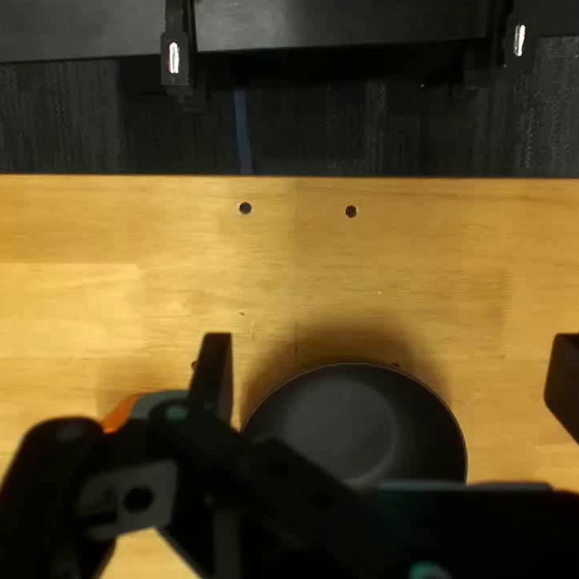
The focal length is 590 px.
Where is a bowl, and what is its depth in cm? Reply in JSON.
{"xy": [354, 426], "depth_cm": 48.6}
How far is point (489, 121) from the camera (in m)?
1.151
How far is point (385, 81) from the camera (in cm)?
113.6
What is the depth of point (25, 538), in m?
0.082
